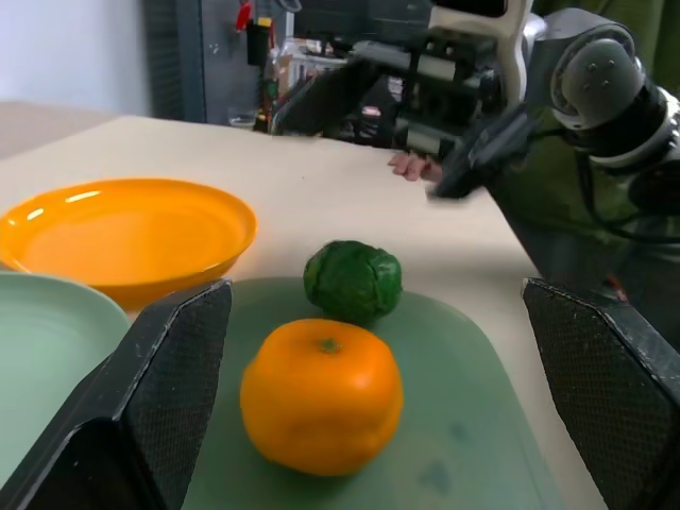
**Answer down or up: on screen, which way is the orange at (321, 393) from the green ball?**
down

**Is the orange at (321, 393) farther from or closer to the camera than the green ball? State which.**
closer

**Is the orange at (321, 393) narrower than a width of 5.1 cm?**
No

